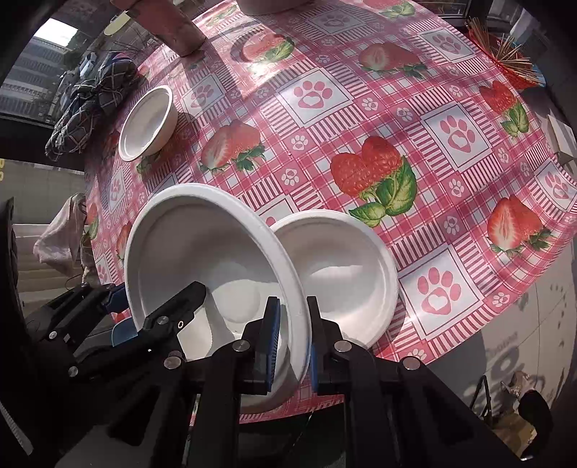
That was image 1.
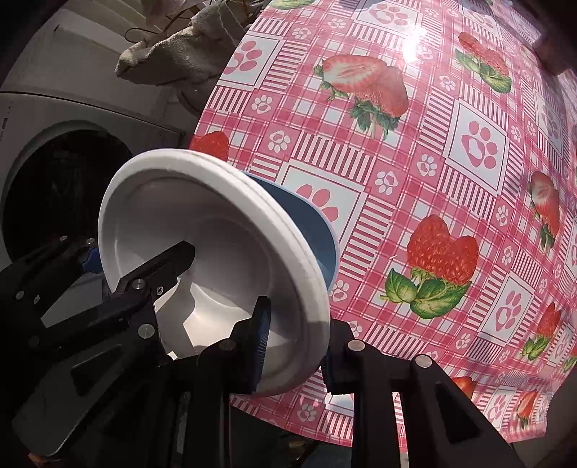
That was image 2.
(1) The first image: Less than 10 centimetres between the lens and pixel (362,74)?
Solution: nope
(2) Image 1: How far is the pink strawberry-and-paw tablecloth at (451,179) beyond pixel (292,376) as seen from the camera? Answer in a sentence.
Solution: From the viewpoint, the pink strawberry-and-paw tablecloth at (451,179) is farther than pixel (292,376) by approximately 9.1 centimetres.
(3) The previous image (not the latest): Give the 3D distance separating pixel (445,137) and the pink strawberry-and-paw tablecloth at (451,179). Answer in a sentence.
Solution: The pink strawberry-and-paw tablecloth at (451,179) lies at a distance from pixel (445,137) of about 4.9 centimetres.
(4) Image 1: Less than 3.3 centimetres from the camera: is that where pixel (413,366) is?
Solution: nope
